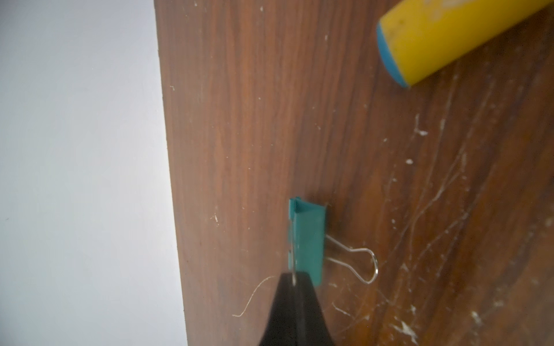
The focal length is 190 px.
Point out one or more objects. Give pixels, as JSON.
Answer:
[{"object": "teal binder clip", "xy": [308, 240]}]

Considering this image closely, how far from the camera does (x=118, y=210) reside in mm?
357

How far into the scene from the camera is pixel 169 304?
1.588ft

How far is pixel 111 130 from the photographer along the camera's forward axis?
0.319 m

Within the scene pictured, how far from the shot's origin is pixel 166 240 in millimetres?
428

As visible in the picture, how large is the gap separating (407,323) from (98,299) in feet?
1.749

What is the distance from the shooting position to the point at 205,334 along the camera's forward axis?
1.222 feet

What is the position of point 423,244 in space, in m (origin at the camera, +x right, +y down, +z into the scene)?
(0.066, 0.031, 0.093)

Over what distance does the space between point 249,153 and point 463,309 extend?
165mm

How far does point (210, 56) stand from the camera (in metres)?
0.211

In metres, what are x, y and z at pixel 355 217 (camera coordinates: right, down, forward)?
(0.042, 0.024, 0.115)

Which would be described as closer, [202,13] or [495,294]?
[495,294]

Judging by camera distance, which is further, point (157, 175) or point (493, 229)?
point (157, 175)

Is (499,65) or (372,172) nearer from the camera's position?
(499,65)

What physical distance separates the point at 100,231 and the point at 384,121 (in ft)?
1.552

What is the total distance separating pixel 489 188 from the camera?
74 millimetres

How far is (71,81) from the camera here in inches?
10.84

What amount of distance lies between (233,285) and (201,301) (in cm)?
16.1
